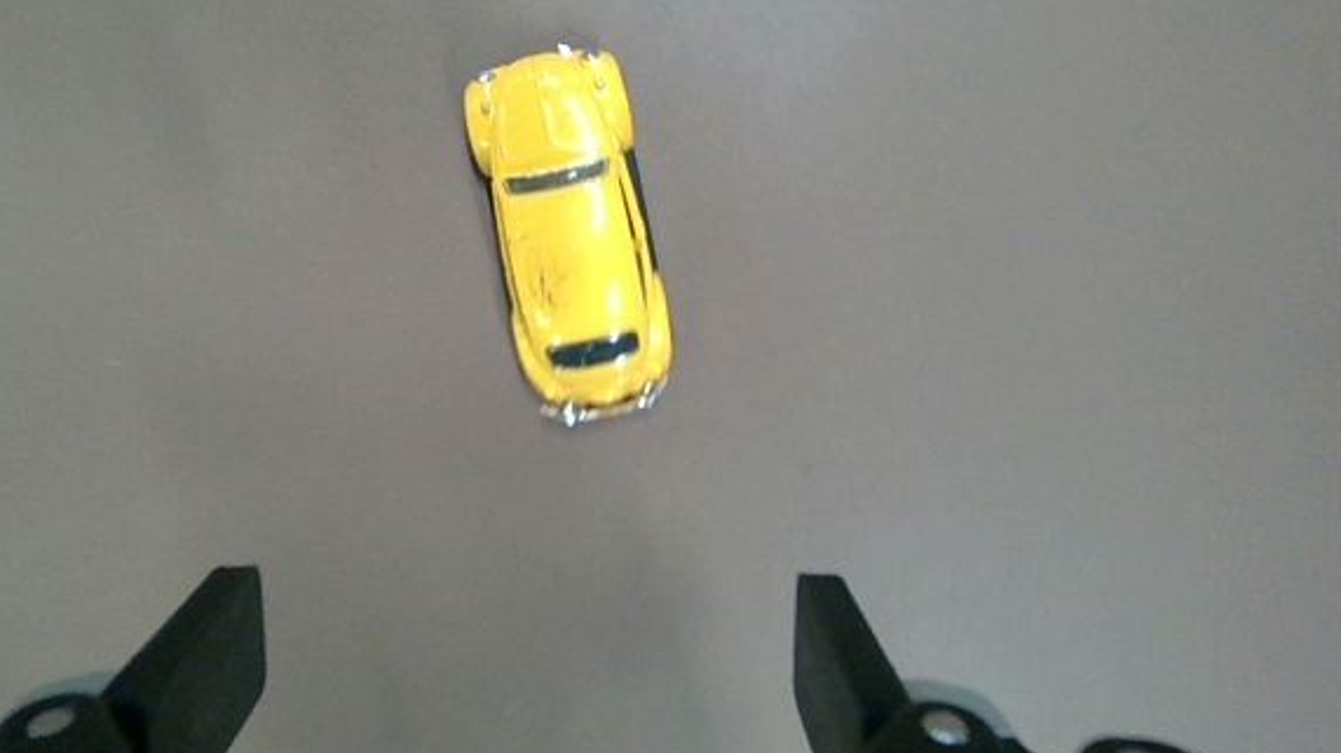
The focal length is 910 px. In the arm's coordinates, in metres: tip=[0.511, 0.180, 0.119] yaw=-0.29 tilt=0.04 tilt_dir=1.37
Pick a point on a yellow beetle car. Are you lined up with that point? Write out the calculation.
Yellow beetle car: pixel (547, 116)
Going straight down, the gripper lands at: (560, 424)
Error right in the picture ~ -0.001 m
Error up in the picture ~ 0.093 m
Picture right, in the arm's axes = (cos(yaw), sin(yaw)) = (cos(-0.29), sin(-0.29)) = (0.958, -0.286)
Picture up, in the arm's axes = (-sin(yaw), cos(yaw)) = (0.286, 0.958)
Move = error right * picture right + error up * picture up = -0.001 * (0.958, -0.286) + 0.093 * (0.286, 0.958) = (0.026, 0.089) m
Goal = tip + move = (0.511, 0.180) + (0.026, 0.089) = (0.537, 0.269) m
Length of the move = sqrt(0.026**2 + 0.089**2) = 0.093 m
Lined up (within 0.02 m)? 0.093 >= 0.02, so no
